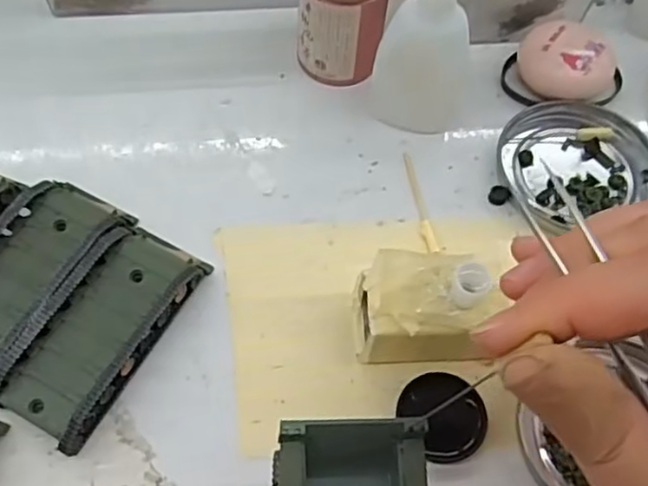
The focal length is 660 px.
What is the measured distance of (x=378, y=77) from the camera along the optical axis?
333 mm

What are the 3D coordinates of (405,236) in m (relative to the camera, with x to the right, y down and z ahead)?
(0.038, -0.003, 0.313)

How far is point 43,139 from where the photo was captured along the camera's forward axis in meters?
0.337

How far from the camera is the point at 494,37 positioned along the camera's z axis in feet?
1.259

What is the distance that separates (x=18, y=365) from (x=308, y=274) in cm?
12.8

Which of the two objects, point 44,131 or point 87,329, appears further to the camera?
point 44,131

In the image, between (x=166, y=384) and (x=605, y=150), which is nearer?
(x=166, y=384)

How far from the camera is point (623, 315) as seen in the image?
14.3cm

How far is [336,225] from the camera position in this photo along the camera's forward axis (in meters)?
0.316

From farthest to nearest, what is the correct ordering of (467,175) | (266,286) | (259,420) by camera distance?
(467,175), (266,286), (259,420)

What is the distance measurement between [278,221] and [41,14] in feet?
0.642

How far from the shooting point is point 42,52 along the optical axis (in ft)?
1.203

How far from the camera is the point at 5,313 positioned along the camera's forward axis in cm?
27.2

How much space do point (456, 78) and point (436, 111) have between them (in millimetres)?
19

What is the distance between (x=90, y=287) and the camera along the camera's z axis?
0.279 m

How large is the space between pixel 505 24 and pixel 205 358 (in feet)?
0.815

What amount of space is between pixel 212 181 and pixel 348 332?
0.102 m

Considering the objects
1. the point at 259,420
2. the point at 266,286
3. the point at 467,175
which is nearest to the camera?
the point at 259,420

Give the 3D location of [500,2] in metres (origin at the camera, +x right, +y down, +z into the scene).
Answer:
(0.096, -0.131, 0.372)

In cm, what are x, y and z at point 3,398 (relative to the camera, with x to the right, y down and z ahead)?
(-12.8, 6.2, 25.6)

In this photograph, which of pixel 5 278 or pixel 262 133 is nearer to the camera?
pixel 5 278

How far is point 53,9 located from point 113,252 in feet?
0.565

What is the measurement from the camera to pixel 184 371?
0.275 m
